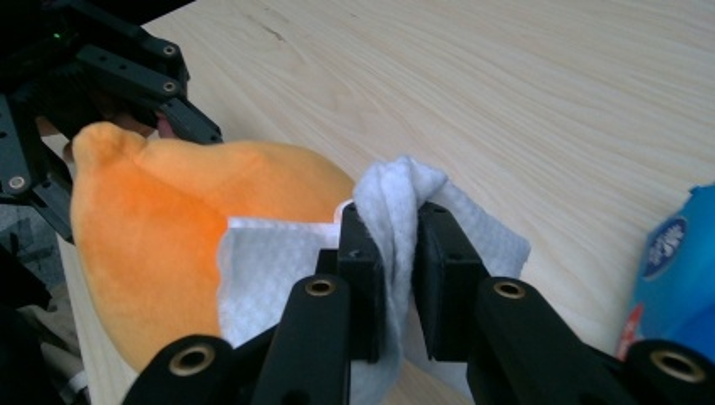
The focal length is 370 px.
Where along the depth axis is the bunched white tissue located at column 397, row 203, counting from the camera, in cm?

Roughly 8.7 centimeters from the viewpoint.

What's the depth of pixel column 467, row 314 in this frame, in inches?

Estimated at 2.9 inches.

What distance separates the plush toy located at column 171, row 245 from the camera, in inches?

It's 4.6 inches away.

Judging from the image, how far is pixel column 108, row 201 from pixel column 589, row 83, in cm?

I'd say 32.5 centimeters.

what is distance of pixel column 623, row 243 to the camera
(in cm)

It's about 20.4 centimeters away.

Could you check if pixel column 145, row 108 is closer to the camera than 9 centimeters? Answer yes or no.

no

